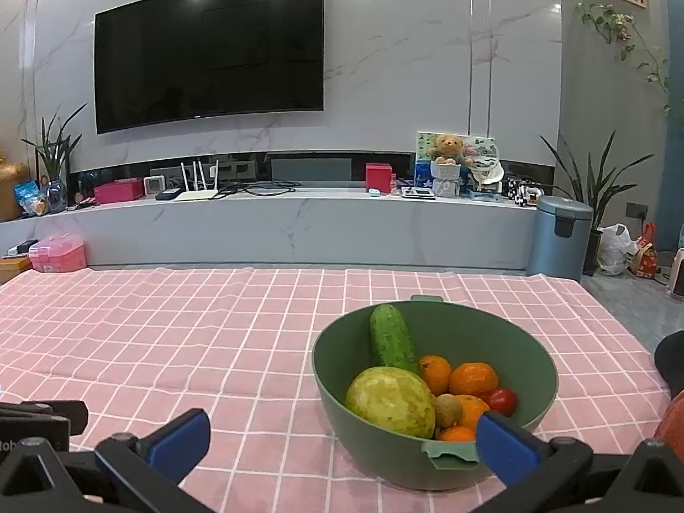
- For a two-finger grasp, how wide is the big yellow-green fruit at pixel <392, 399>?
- 0.058 m
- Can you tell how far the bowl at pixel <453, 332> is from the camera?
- 0.393 m
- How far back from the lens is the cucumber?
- 0.344 m
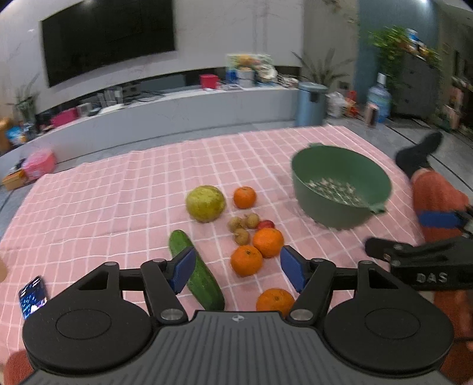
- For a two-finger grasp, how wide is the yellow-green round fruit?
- 0.064 m
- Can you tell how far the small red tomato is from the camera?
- 0.345 m
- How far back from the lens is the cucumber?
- 0.250 m
